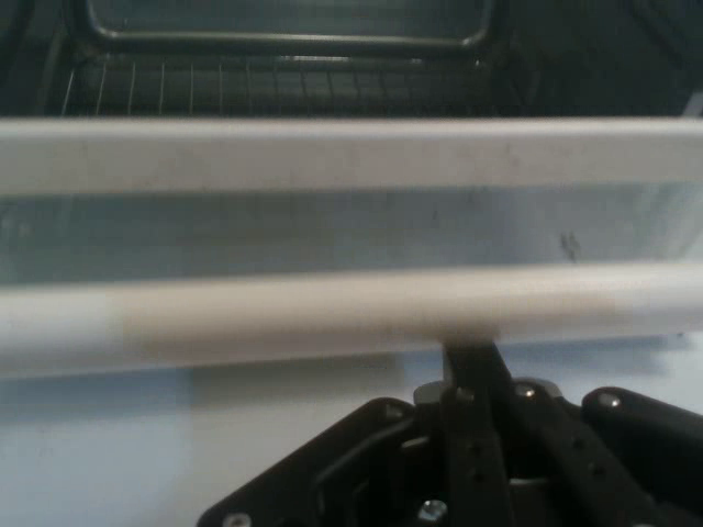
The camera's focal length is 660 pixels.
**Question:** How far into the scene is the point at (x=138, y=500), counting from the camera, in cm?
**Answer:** 36.5

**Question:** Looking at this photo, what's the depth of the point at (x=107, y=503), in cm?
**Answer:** 36.4

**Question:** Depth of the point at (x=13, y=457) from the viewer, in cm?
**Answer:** 37.8

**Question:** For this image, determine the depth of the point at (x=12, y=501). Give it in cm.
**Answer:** 36.3

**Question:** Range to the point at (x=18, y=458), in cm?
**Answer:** 37.8

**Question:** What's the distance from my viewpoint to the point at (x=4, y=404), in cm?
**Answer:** 39.6

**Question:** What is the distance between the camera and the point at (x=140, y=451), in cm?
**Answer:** 38.2

